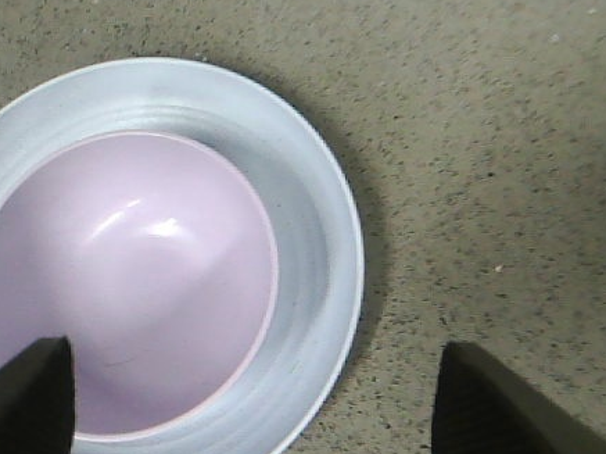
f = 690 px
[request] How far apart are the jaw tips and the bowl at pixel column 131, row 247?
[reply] ~23.7 centimeters
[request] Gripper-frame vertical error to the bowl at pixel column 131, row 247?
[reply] 6.9 centimeters down
